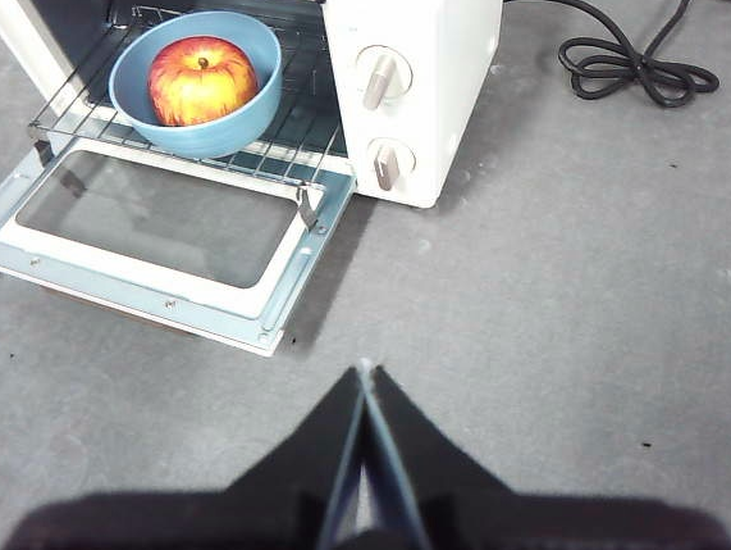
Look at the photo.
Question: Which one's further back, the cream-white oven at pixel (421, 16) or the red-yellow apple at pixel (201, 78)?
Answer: The red-yellow apple

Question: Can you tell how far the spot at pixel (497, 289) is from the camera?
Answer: 43.9 centimetres

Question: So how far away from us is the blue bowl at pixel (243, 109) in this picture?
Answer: 37.0 centimetres

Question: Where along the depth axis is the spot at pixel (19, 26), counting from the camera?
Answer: 44.9 centimetres

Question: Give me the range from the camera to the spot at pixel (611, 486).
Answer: 35.8 centimetres

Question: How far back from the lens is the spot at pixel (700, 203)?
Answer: 46.3 centimetres

